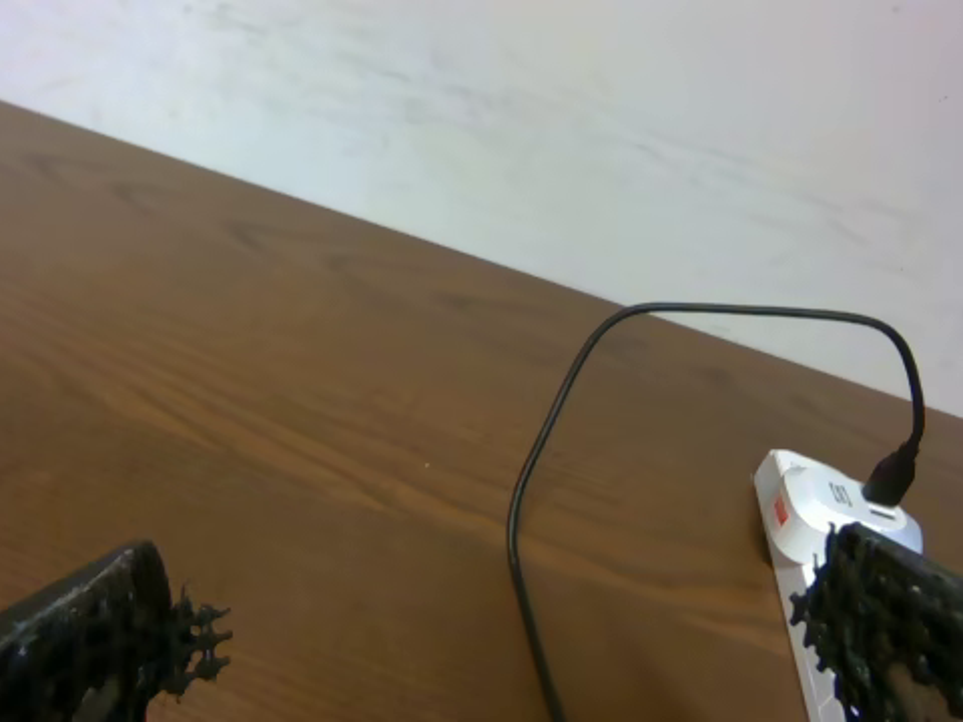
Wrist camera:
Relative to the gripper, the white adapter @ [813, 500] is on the right.
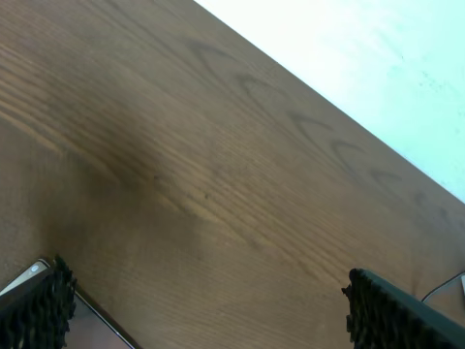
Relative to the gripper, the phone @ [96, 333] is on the left.
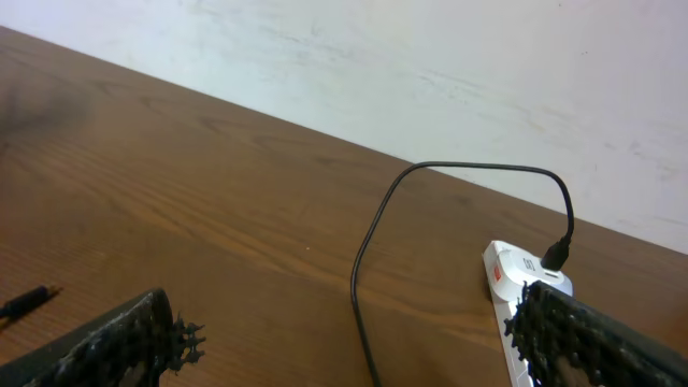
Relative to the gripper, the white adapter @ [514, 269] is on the right.
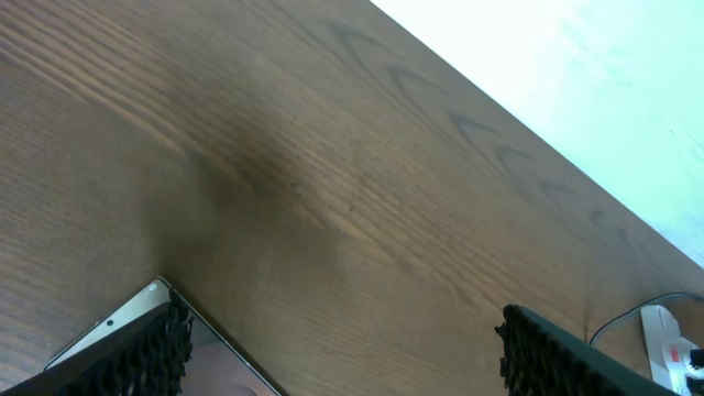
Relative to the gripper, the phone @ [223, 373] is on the left.
